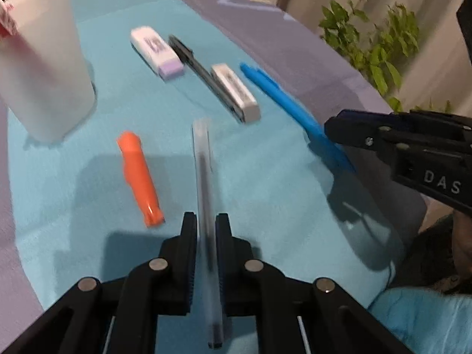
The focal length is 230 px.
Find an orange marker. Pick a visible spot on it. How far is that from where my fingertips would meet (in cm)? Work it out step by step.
Where the fingertips would meet: pixel (208, 222), depth ≈ 13.1 cm
Orange marker: pixel (137, 175), depth ≈ 13.2 cm
Forward = object depth - fingertip depth = 13.2 - 13.1 = 0.1 cm
Right of the fingertips ≈ -4.2 cm
Down from the fingertips ≈ -2.7 cm
Total distance = √(forward² + right² + down²) = √(0.1² + (-4.2)² + (-2.7)²) = 5.0 cm
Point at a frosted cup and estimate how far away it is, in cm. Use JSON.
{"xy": [38, 71], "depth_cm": 10.0}
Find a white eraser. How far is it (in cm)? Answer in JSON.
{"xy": [158, 54], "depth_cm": 18.4}
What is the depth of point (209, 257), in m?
0.123
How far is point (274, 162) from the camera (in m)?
0.161
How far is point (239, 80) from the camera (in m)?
0.187
